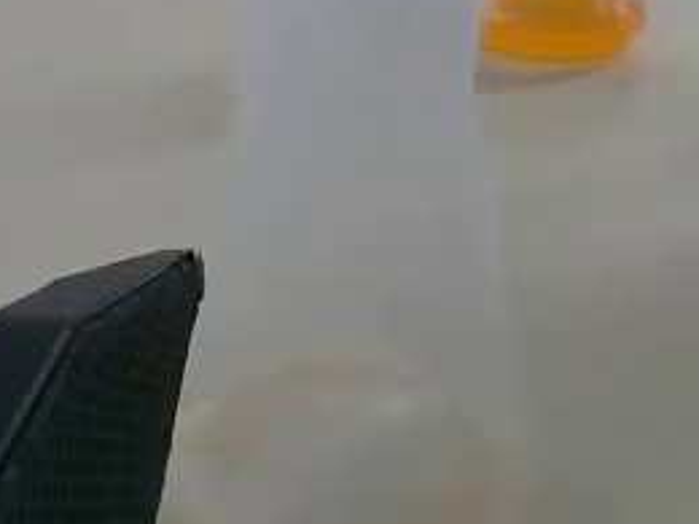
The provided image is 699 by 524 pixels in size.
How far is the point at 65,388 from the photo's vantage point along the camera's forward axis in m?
0.073

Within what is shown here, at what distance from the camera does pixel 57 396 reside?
0.235 ft

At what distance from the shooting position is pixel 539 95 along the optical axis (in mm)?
430

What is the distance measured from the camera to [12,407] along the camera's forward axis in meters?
0.069

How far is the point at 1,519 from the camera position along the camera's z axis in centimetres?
6.5

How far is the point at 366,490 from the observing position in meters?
0.234

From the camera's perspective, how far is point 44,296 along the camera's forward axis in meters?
0.086

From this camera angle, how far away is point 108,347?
0.081 metres

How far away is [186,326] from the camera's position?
0.331 feet

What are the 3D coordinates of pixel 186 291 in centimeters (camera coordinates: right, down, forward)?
(-1.5, 0.3, 10.0)
